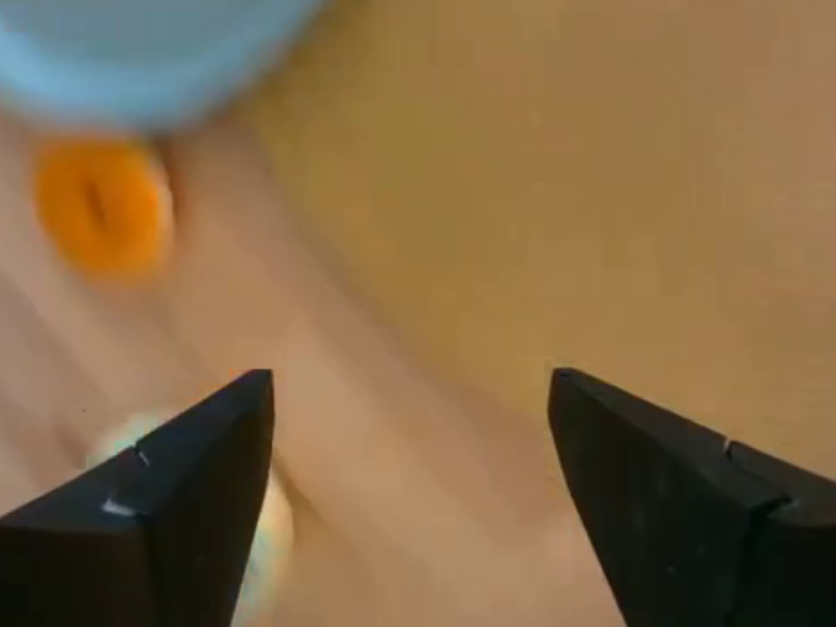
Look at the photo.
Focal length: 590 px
(1) Along the approach axis only, how far from the fingertips to the orange donut?
Options: 8.7 cm | 4.7 cm
Solution: 8.7 cm
